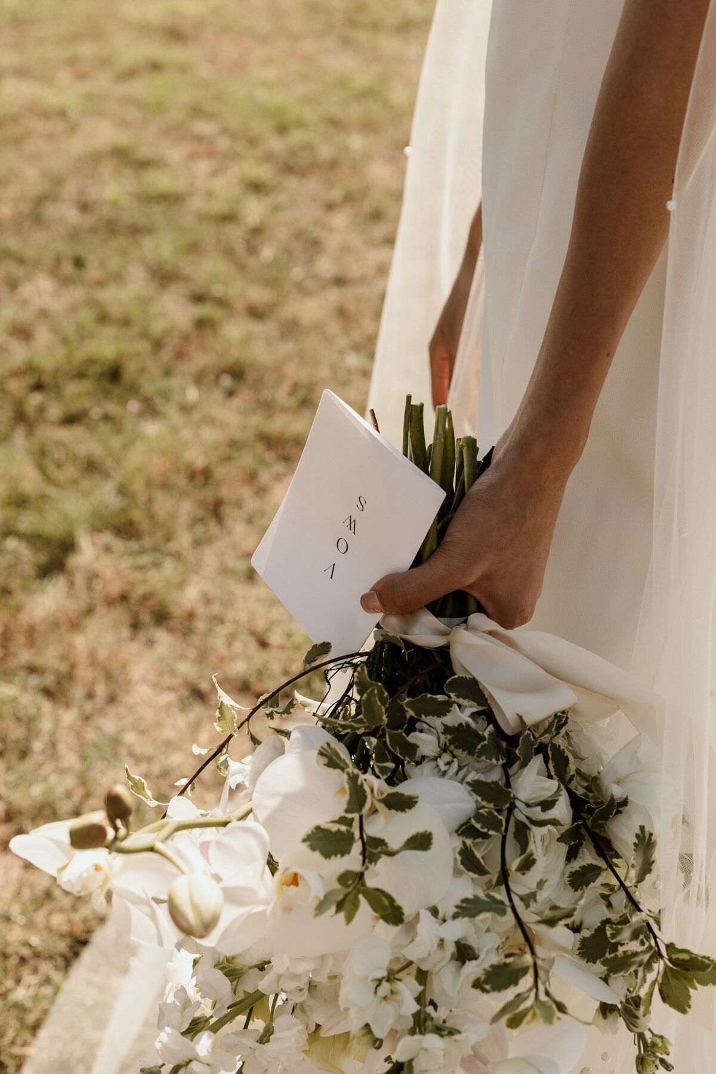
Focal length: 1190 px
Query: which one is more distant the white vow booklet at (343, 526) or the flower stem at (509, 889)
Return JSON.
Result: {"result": "white vow booklet"}
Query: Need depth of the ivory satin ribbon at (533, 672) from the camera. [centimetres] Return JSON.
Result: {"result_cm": 58.2}
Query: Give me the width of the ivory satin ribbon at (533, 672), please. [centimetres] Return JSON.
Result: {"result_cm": 5.3}
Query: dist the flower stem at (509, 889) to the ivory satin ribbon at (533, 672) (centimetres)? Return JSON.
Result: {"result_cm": 11.3}
